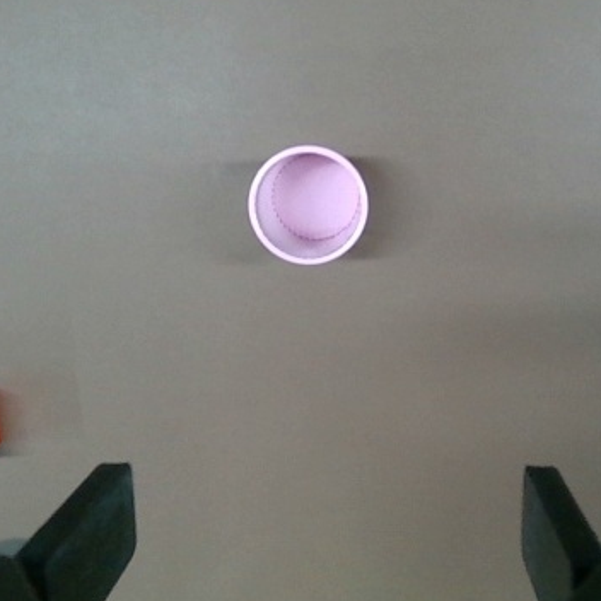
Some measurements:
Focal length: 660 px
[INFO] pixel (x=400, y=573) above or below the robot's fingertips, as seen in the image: below
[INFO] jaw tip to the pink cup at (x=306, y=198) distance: 44.6 centimeters
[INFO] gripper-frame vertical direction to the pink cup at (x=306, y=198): up
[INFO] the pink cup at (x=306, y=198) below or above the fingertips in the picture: above
